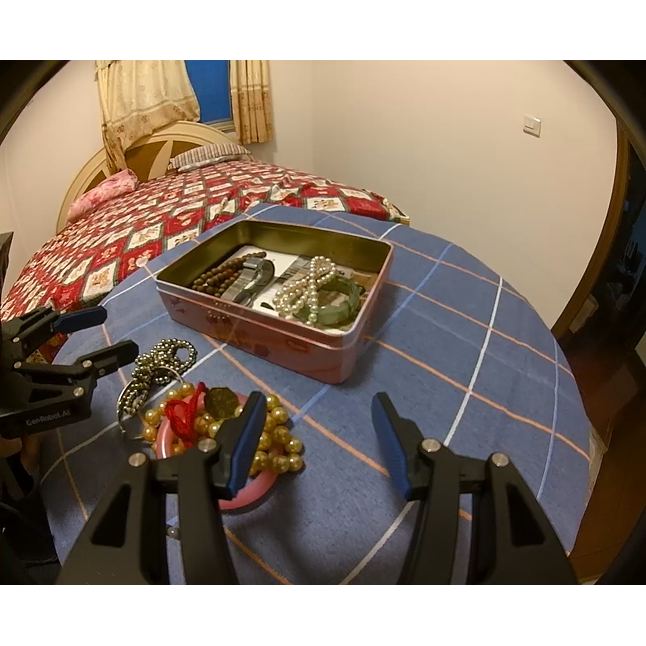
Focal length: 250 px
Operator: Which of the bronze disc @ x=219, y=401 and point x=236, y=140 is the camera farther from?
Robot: point x=236, y=140
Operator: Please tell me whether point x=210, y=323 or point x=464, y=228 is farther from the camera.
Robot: point x=464, y=228
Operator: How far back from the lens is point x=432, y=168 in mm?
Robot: 1022 mm
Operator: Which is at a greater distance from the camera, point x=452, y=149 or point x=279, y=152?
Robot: point x=279, y=152
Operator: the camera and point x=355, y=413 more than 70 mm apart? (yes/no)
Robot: yes
